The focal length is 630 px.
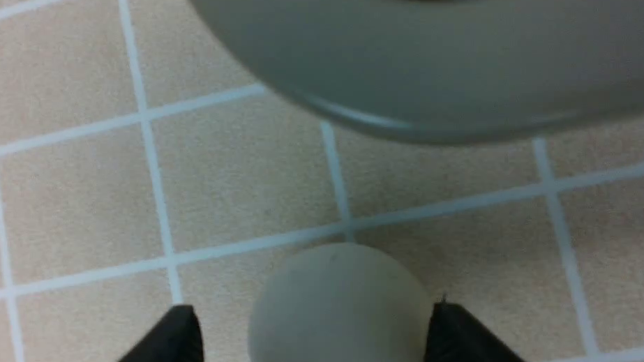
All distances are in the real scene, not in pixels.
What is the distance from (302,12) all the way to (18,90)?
13.6cm

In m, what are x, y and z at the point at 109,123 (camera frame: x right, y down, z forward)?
(-0.057, -0.015, 0.168)

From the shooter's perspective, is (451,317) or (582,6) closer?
(582,6)

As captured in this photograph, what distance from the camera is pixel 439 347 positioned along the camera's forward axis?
4.17 inches

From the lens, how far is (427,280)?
0.491ft

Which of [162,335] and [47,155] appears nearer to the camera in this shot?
[162,335]

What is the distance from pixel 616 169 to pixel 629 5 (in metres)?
0.09

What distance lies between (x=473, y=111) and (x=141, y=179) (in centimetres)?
11.9

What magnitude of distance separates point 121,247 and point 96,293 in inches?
0.55

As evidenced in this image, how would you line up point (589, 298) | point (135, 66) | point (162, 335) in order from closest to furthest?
1. point (162, 335)
2. point (589, 298)
3. point (135, 66)

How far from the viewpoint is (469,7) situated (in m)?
0.07

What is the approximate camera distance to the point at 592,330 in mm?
142

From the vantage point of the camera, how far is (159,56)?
0.550ft

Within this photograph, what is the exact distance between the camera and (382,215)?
15.3 centimetres

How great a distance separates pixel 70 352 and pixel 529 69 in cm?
14.4

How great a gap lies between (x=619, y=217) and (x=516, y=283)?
0.03 meters

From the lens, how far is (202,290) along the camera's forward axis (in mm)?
159

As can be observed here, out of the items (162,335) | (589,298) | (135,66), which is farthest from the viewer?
(135,66)

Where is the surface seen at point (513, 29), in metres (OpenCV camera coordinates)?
(0.019, -0.015, 0.064)

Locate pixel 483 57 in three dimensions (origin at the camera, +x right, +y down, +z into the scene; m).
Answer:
(0.016, -0.012, 0.064)

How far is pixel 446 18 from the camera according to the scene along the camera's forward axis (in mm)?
65

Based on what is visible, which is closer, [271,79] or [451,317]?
[271,79]

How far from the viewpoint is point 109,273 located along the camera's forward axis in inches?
6.47
